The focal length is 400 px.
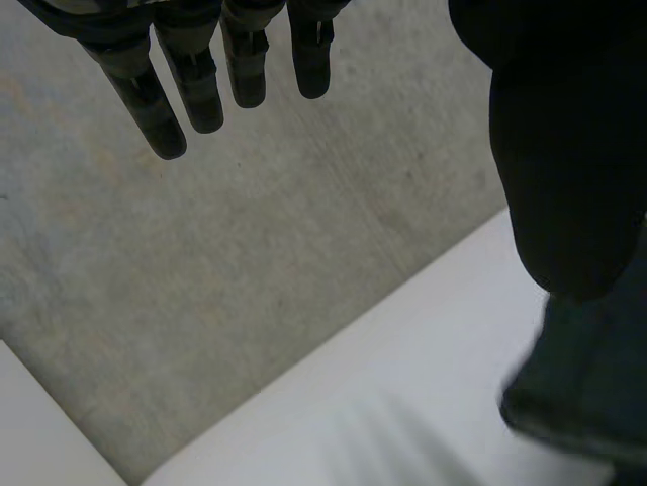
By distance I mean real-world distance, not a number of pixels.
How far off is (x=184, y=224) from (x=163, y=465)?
0.384 metres

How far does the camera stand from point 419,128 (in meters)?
0.688

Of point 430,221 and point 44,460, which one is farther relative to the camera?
point 430,221

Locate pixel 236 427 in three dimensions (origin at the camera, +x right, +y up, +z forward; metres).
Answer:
(-0.130, -0.267, 0.583)

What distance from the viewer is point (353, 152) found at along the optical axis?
2.191 feet

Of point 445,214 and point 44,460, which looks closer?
point 44,460

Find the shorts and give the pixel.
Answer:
(591,376)

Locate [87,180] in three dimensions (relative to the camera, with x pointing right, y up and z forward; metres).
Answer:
(-0.357, 0.099, 0.594)

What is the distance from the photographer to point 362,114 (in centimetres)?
66.8

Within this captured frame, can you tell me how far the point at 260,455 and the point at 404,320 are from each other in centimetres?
25.8

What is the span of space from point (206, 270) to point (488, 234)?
46.5cm

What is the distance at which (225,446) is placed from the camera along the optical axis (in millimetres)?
551

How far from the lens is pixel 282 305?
65.7cm

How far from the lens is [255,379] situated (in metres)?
0.652

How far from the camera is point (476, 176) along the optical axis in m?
0.713

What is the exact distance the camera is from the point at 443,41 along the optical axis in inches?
27.07

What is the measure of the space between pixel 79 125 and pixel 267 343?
442mm
